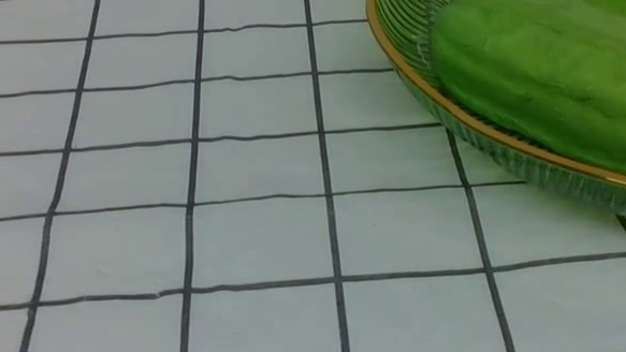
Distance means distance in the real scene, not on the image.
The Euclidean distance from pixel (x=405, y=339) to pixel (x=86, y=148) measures 15.0 cm.
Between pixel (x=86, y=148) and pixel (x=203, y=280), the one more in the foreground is pixel (x=203, y=280).
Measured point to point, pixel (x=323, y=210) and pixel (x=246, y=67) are 9.6 cm apart.
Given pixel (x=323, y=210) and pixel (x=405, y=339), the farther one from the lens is pixel (x=323, y=210).
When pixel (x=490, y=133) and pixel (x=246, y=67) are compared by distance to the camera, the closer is pixel (x=490, y=133).
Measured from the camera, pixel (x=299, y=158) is 35.5 cm away.
